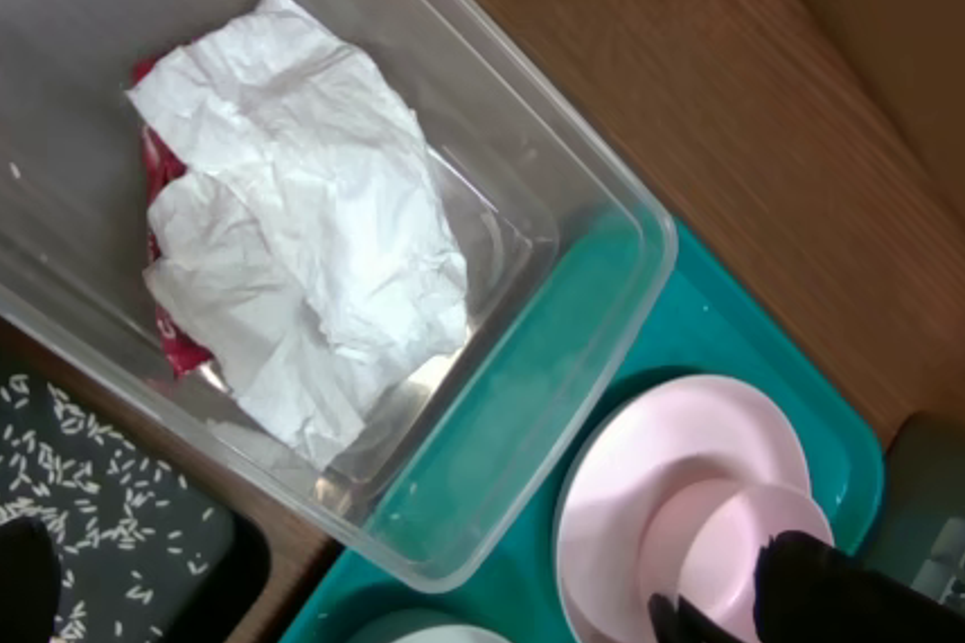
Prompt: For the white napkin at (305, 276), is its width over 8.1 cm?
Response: Yes.

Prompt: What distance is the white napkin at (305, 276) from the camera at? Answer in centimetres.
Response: 30.4 cm.

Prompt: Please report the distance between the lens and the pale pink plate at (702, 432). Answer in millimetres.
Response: 443 mm.

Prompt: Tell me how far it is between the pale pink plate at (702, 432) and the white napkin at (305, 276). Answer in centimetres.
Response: 27.5 cm.

